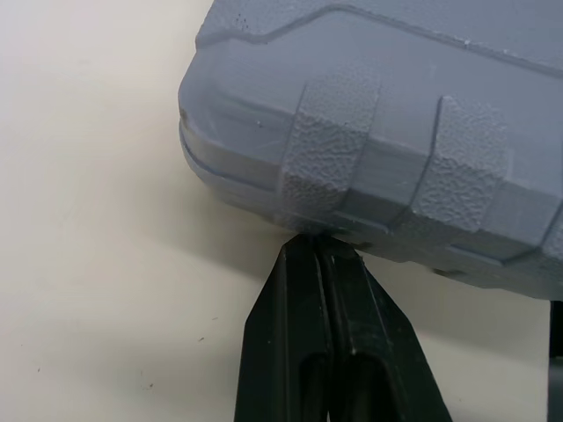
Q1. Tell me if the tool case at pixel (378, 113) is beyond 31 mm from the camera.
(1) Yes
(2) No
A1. (1) Yes

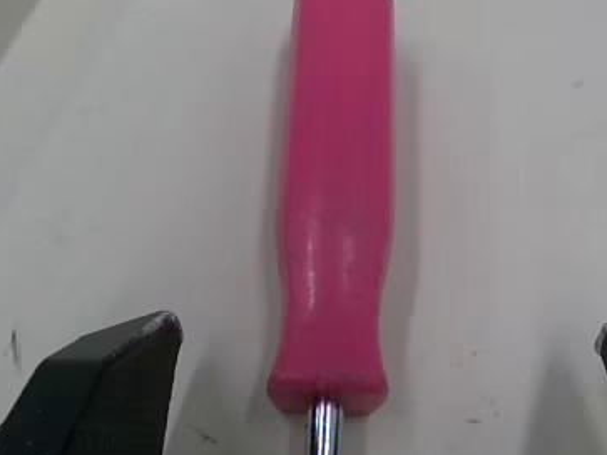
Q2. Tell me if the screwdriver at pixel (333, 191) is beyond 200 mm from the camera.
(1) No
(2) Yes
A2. (1) No

